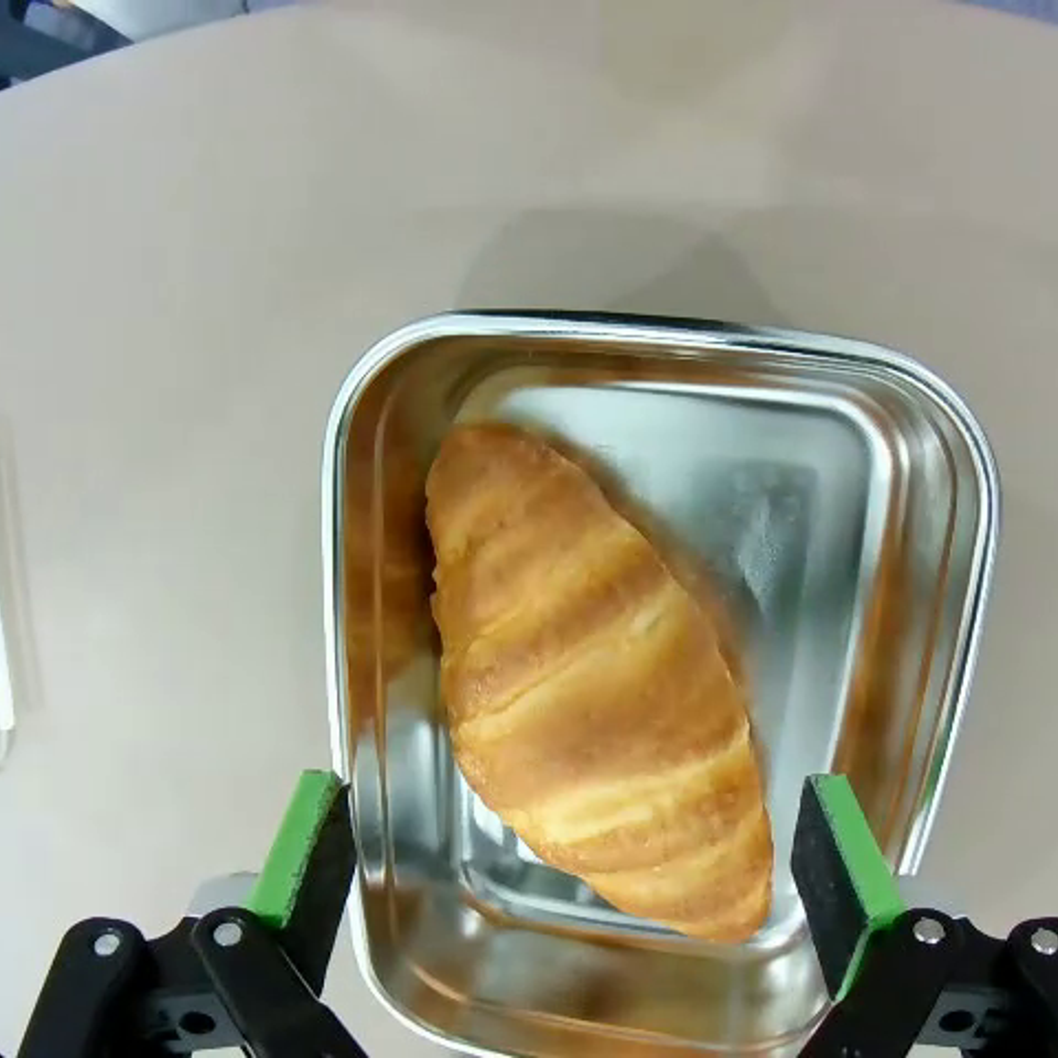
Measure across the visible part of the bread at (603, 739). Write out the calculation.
True size ≈ 11.7 cm
Opposite edges: (536, 435), (643, 915)
Size in the image = √((643 − 536)² + (915 − 435)²) = 492 px
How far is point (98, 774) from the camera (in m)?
0.269
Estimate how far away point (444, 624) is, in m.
0.178
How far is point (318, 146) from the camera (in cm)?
18.6
